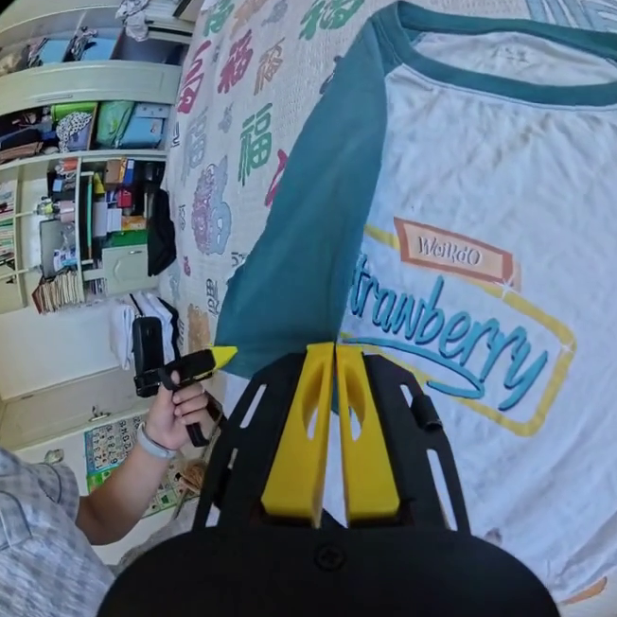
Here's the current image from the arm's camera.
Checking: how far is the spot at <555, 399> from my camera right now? 132 mm.
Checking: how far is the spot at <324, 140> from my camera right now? 253 mm.
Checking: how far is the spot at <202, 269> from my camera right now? 615 mm.
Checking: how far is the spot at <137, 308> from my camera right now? 827 mm.
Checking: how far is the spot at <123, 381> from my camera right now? 2718 mm.
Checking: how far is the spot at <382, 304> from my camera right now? 244 mm.
